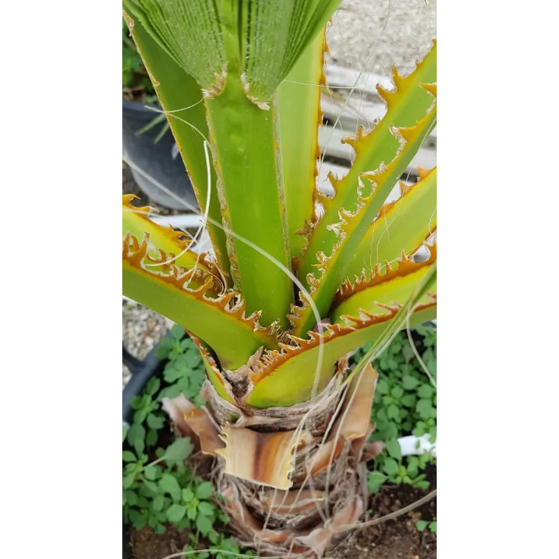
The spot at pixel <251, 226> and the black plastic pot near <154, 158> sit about 332 mm from each other.
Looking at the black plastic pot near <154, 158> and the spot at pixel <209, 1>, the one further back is the black plastic pot near <154, 158>.
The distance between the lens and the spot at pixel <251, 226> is 700 mm.
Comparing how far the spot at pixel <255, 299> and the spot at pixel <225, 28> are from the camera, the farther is the spot at pixel <255, 299>.
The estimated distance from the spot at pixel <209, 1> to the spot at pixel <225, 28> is 23 mm.
